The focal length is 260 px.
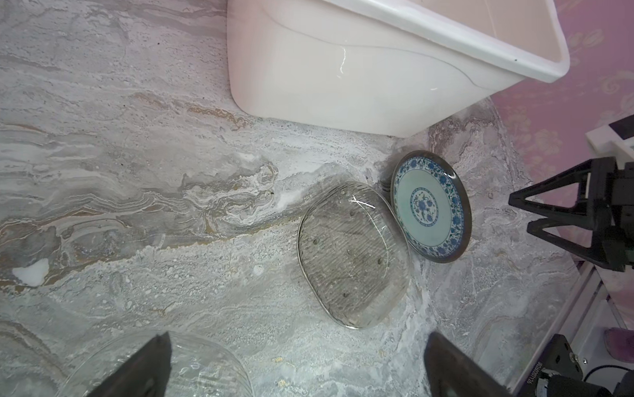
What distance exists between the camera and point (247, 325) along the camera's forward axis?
9.77 inches

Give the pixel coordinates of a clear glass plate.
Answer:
(202, 386)

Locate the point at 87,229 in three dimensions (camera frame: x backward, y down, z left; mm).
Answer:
(-206, 25, 193)

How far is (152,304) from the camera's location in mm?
215

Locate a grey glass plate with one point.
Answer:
[354, 255]

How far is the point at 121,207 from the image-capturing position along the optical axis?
0.724 ft

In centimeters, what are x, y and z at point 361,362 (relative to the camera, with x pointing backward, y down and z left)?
(-29.5, 17.0, -4.8)

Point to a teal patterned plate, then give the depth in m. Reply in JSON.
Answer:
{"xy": [429, 210], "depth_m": 0.397}

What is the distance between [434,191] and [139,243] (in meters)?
0.386

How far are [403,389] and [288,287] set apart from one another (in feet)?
0.588

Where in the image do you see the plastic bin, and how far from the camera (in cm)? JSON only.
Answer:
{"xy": [330, 74], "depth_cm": 23.6}

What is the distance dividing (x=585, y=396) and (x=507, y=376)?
0.265ft

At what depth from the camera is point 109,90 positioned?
9.34 inches

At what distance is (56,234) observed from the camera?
19.6cm

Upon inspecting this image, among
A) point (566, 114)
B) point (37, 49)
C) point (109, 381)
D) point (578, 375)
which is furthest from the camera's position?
point (566, 114)

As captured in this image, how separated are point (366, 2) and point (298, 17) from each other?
0.045m

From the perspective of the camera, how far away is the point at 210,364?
22.6 cm

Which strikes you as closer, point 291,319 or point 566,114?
point 291,319

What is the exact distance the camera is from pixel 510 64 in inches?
8.98

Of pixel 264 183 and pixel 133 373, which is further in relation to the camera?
pixel 264 183

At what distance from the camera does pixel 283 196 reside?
297 millimetres
